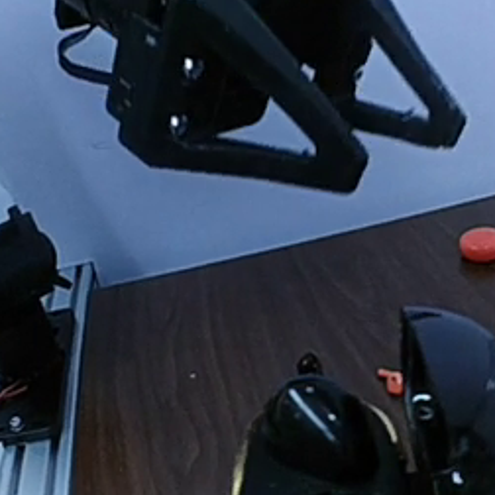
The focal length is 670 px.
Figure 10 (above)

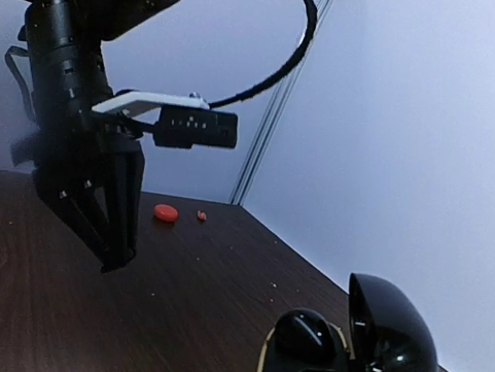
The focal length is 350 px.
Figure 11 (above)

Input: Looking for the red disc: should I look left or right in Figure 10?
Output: Right
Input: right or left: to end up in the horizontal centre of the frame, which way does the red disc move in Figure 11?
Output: Right
